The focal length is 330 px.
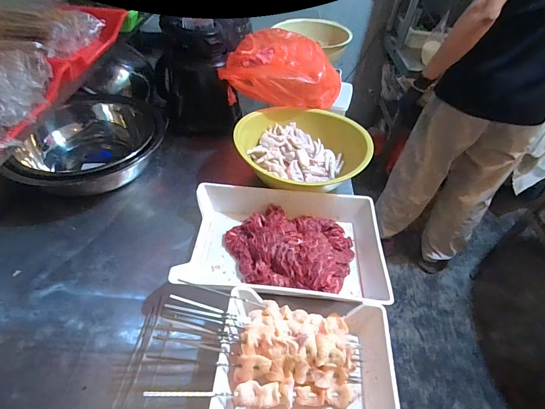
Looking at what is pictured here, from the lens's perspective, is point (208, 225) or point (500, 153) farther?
point (500, 153)

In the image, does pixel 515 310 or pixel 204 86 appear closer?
pixel 204 86

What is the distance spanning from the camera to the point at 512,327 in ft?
4.642

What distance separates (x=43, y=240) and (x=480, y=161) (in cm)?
140.5

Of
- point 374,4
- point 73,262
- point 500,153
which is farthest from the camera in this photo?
point 374,4

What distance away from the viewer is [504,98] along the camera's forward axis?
1.083 meters

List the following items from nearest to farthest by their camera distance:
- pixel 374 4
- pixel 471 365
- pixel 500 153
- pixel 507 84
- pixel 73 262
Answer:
pixel 73 262
pixel 507 84
pixel 500 153
pixel 471 365
pixel 374 4

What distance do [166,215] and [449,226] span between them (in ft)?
4.176

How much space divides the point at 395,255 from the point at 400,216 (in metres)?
0.288

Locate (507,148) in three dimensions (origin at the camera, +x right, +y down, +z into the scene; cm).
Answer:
(85.1, -20.2, 118.0)

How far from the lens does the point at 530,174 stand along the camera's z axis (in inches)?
69.98

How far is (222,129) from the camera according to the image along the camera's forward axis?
3.058 ft

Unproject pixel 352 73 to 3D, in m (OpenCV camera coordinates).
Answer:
(0.494, -0.805, 2.002)

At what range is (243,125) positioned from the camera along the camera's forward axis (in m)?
0.799

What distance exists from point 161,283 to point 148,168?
0.335 m

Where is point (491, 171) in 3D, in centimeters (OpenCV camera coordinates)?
(83.5, -12.8, 124.3)

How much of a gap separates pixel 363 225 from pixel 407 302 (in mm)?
962

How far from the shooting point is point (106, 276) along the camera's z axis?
616 mm

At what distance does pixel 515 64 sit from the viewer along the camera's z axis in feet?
3.335

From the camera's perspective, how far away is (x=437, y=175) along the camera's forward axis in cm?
131.6

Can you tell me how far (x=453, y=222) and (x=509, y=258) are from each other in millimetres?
316

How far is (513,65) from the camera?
1.021 meters
